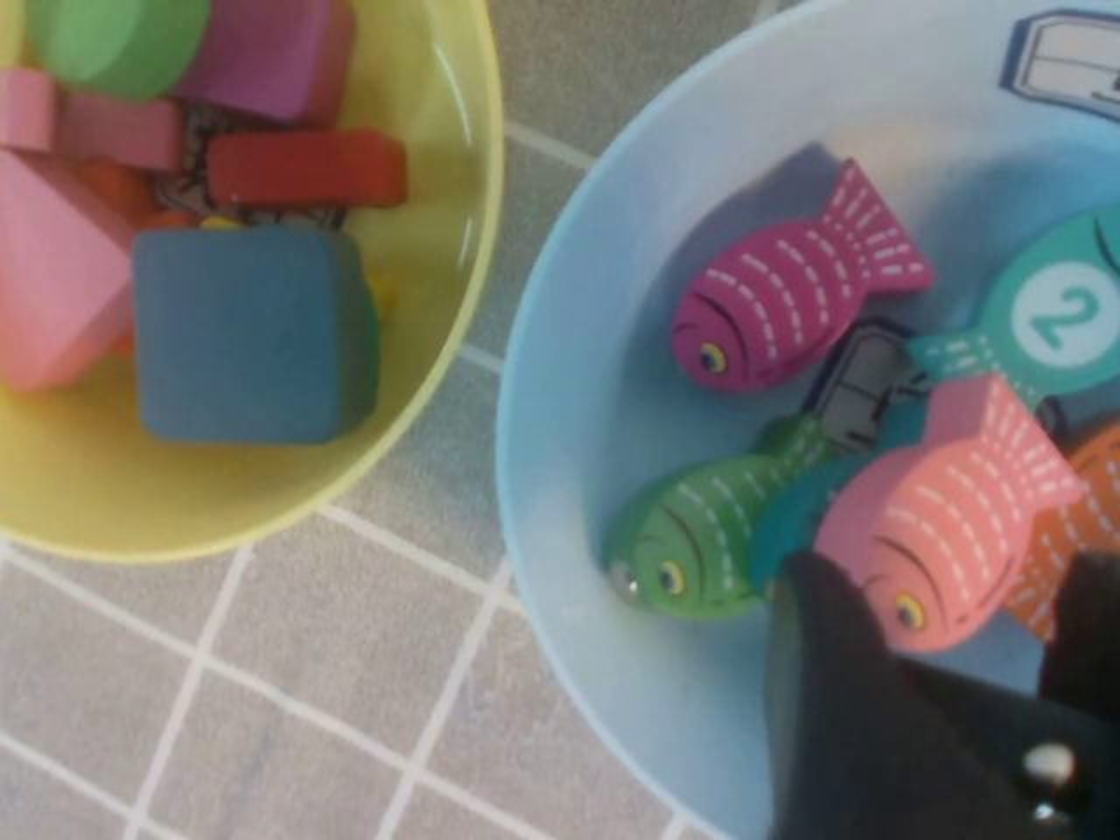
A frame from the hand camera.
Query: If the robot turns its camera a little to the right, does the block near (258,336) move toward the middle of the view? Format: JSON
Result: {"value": "no"}
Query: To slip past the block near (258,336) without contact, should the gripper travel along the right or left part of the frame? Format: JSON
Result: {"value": "right"}
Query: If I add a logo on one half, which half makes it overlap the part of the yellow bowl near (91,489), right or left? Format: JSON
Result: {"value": "left"}
